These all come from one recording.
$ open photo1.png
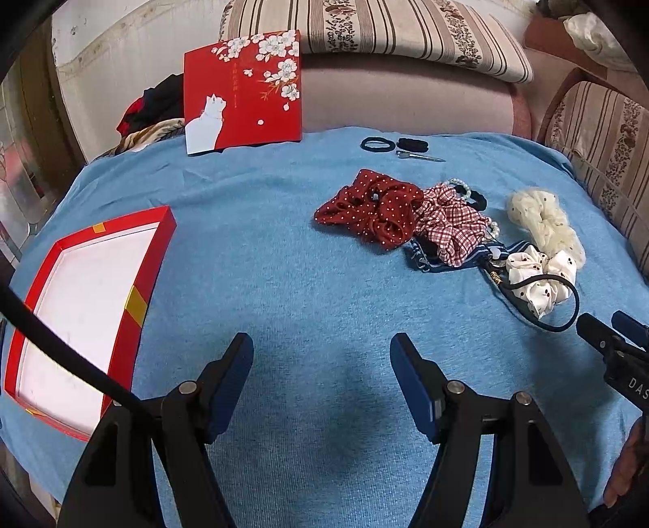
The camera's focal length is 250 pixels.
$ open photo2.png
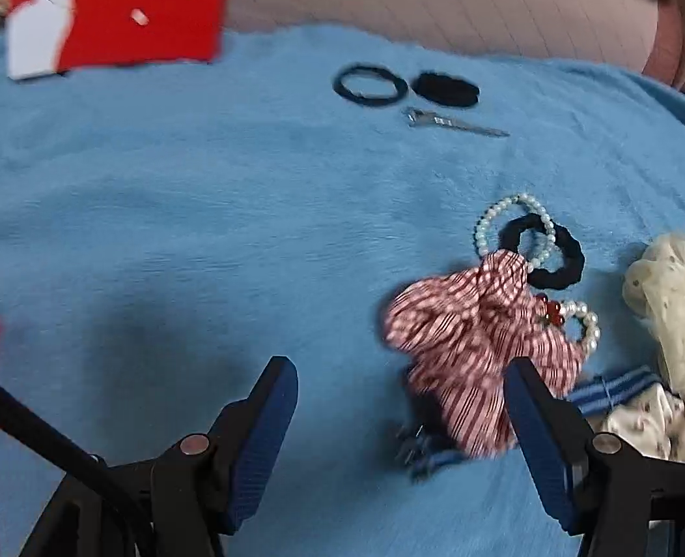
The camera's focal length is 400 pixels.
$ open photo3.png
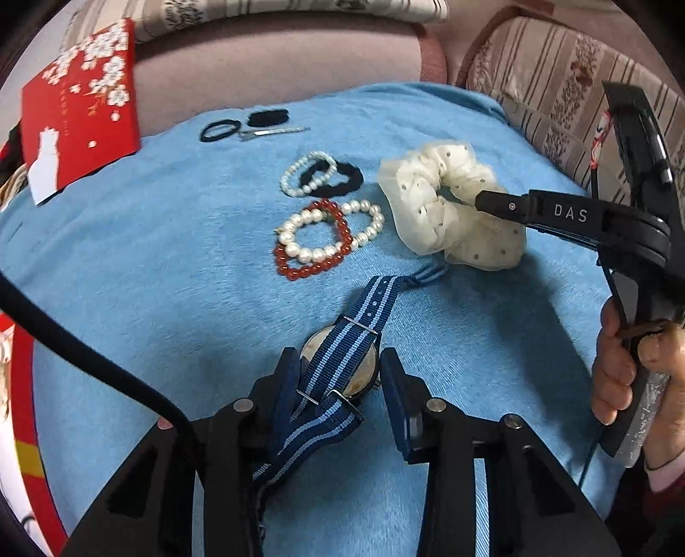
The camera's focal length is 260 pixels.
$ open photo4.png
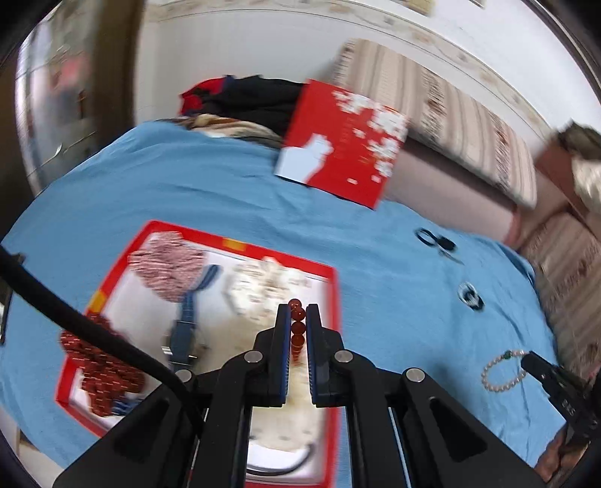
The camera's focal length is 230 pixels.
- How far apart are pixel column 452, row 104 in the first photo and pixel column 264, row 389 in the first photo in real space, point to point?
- Roughly 62.9 centimeters
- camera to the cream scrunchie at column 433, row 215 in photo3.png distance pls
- Roughly 16.8 centimeters
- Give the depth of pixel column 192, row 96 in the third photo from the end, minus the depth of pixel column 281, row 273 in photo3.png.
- 10.0 centimeters
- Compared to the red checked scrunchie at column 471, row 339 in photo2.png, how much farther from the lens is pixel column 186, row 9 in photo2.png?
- Roughly 10.6 centimeters
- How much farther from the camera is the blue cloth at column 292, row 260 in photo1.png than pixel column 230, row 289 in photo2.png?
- 3.7 centimeters
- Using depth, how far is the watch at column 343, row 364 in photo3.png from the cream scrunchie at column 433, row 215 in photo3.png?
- Roughly 11.6 centimeters
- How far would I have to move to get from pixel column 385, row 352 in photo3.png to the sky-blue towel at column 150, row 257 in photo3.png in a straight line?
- Roughly 17.4 centimeters
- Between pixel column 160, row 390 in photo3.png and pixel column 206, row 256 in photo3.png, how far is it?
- Roughly 9.3 centimeters
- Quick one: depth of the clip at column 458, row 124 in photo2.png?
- Roughly 27.3 centimeters
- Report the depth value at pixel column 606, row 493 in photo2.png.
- Roughly 5.4 centimeters
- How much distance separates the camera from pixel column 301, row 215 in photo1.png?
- Roughly 25.6 centimeters
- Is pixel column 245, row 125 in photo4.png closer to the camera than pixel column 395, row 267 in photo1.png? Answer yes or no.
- No
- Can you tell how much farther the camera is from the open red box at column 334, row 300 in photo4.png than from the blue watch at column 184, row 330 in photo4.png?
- Roughly 7.5 centimeters
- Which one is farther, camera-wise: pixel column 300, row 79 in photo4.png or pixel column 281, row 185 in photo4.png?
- Pixel column 300, row 79 in photo4.png
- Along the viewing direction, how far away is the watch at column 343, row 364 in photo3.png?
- Roughly 12.1 centimeters
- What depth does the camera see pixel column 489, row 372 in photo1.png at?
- Roughly 14.5 centimeters
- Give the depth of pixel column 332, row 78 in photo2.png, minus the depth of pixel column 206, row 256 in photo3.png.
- 13.1 centimeters
